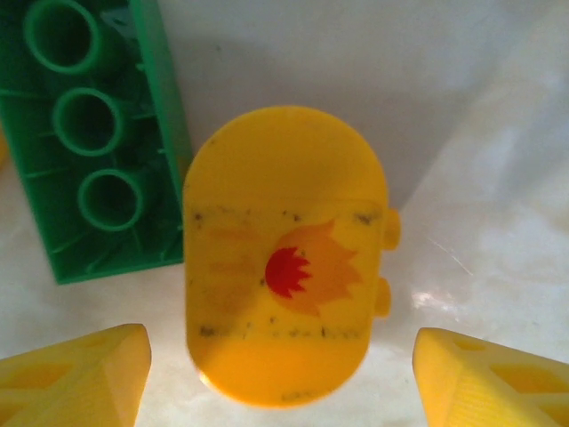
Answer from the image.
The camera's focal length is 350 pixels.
[request] If the yellow flame-printed brick @ [284, 250] is dragged toward the green brick @ [90, 133], which side of the yellow flame-printed brick @ [284, 250] trails, right or left?
[reply] right
[request] If motion from the green brick @ [90, 133]'s position to the yellow flame-printed brick @ [284, 250]'s position continued one more equal step, would it end up to the right or left of the yellow flame-printed brick @ [284, 250]?
[reply] right
